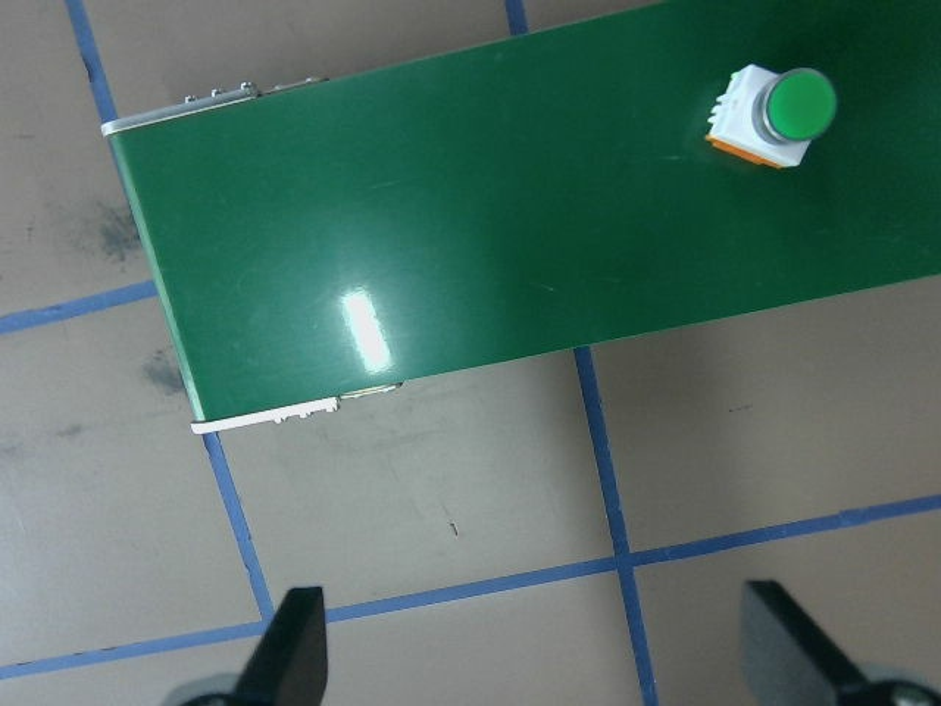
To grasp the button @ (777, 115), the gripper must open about three centimetres.
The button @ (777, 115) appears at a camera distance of twenty-nine centimetres.
